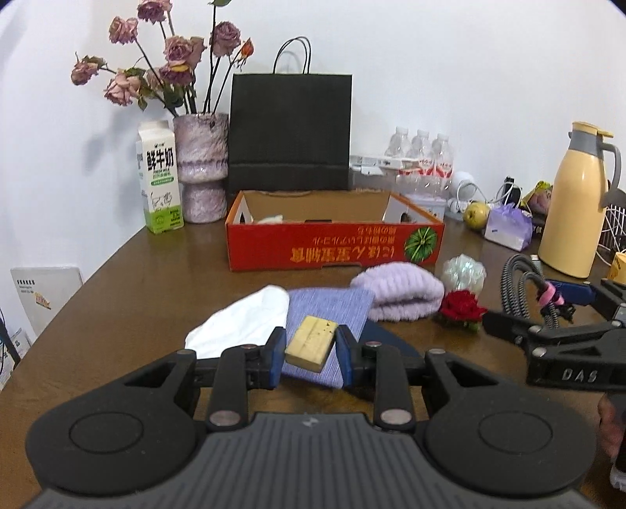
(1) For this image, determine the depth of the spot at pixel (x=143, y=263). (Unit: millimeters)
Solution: 426
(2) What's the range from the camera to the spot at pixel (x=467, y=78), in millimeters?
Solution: 628
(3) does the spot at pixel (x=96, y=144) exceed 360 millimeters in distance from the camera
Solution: Yes
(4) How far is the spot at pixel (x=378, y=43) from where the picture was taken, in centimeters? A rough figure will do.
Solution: 58
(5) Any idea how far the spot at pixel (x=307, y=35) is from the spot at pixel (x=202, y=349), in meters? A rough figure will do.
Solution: 0.72
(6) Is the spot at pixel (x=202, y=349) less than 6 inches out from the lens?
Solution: No
